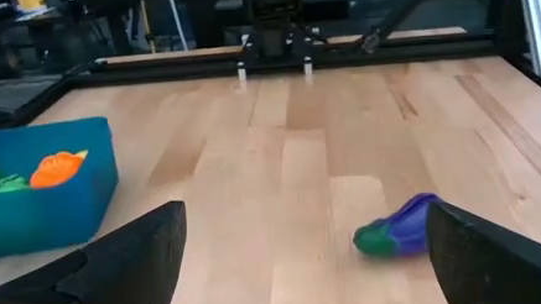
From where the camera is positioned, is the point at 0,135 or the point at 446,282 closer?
the point at 446,282

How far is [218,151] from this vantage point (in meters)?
0.45

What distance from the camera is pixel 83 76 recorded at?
2.303 ft

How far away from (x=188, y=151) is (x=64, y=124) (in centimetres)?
13.1

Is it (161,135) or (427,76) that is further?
(427,76)

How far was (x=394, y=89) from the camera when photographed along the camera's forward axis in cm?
54.8

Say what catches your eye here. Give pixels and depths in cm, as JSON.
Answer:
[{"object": "eggplant", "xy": [396, 229], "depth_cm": 28.0}]

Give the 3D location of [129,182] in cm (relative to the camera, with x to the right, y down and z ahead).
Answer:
(-14.8, 3.2, 42.0)

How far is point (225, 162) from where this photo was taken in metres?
0.43

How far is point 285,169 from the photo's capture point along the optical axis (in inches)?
16.01

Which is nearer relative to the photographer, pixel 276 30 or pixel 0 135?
pixel 0 135

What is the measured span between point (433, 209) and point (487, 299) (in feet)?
0.09

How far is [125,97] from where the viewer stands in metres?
0.64

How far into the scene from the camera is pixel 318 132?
466 mm

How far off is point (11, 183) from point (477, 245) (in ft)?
1.36

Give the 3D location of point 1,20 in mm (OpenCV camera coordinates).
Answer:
(-1212, -595, 1786)

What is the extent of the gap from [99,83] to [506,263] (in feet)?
2.37

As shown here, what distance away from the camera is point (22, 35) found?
3.30 meters
